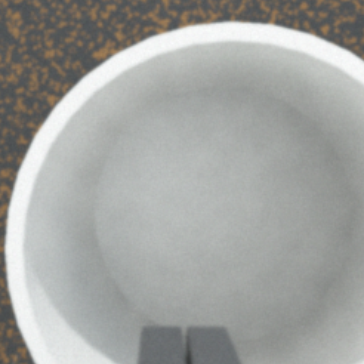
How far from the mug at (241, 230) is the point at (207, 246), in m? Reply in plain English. The distance from the point at (207, 246) to the mug at (241, 230) is 0.011 meters.
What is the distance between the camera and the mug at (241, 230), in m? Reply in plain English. Seen from the camera, the mug at (241, 230) lies at a depth of 0.236 meters.
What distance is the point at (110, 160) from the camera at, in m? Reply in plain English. The camera sees the point at (110, 160) at a depth of 0.236 meters.
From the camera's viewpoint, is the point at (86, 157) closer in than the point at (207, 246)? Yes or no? yes
